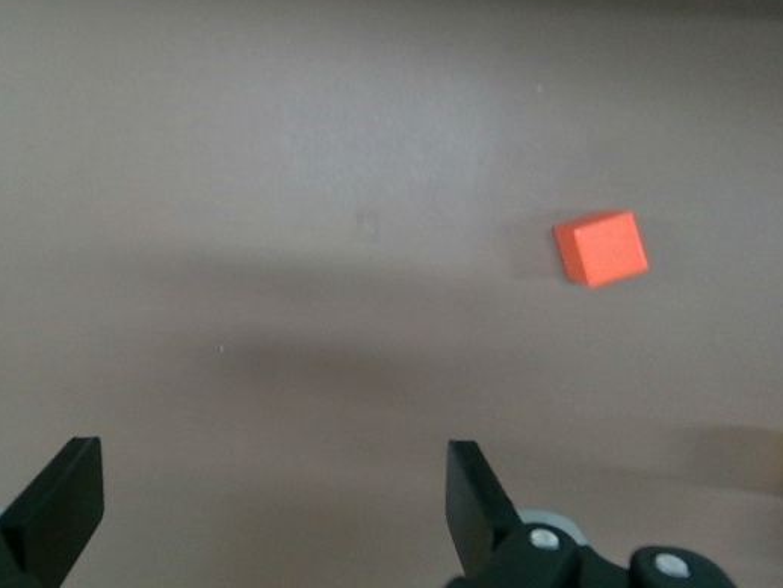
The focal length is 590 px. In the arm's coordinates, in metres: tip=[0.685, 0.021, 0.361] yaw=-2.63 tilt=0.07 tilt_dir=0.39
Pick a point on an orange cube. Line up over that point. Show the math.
Orange cube: pixel (602, 251)
Going straight down, the gripper lands at: (329, 268)
Gap right in the image: about 0.221 m
Gap up in the image: about 0.017 m
Image right, in the arm's axes = (cos(yaw), sin(yaw)) = (cos(-2.63), sin(-2.63)) = (-0.872, -0.490)
Image up, in the arm's axes = (-sin(yaw), cos(yaw)) = (0.490, -0.872)
Move = gap right * image right + gap up * image up = 0.221 * (-0.872, -0.490) + 0.017 * (0.490, -0.872) = (-0.184, -0.123) m
Target = tip + move = (0.685, 0.021) + (-0.184, -0.123) = (0.501, -0.102) m
Length of the move = sqrt((-0.184)^2 + (-0.123)^2) = 0.221 m
Lined up before the move (within 0.02 m)? 0.221 >= 0.02, so no
